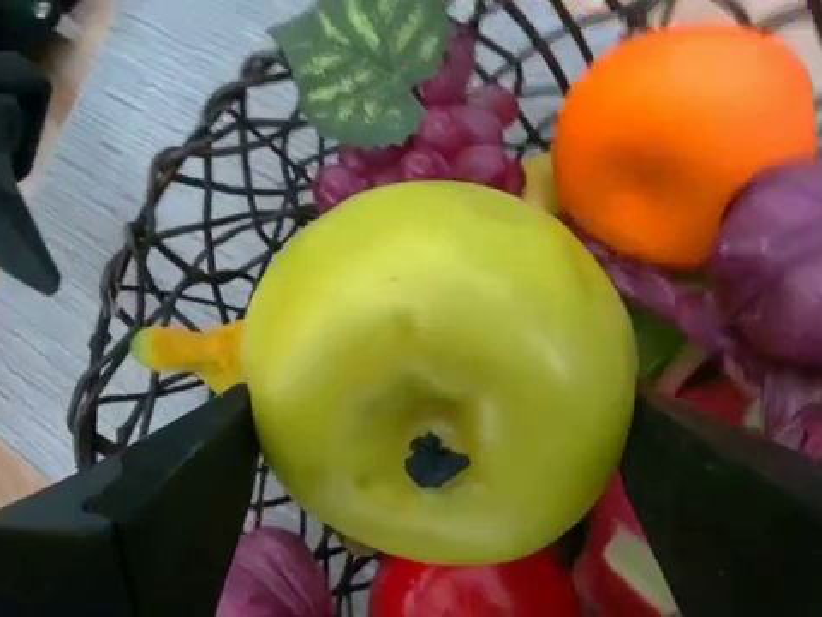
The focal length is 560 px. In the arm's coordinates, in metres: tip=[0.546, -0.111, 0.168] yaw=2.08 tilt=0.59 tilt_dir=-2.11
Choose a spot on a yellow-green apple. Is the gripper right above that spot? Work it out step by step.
Yellow-green apple: pixel (437, 371)
Where the gripper would land: (428, 405)
Offset right in the picture ~ 0.007 m
Offset up in the picture ~ 0.006 m
Picture right, in the arm's axes = (cos(yaw), sin(yaw)) = (cos(2.08), sin(2.08)) = (-0.487, 0.873)
Picture up, in the arm's axes = (-sin(yaw), cos(yaw)) = (-0.873, -0.487)
Move = offset right * picture right + offset up * picture up = 0.007 * (-0.487, 0.873) + 0.006 * (-0.873, -0.487) = (-0.009, 0.003) m
Goal = tip + move = (0.546, -0.111) + (-0.009, 0.003) = (0.537, -0.108) m
Distance to move = sqrt((-0.009)**2 + 0.003**2) = 0.009 m
Lined up (within 0.02 m)? 0.009 < 0.02, so yes
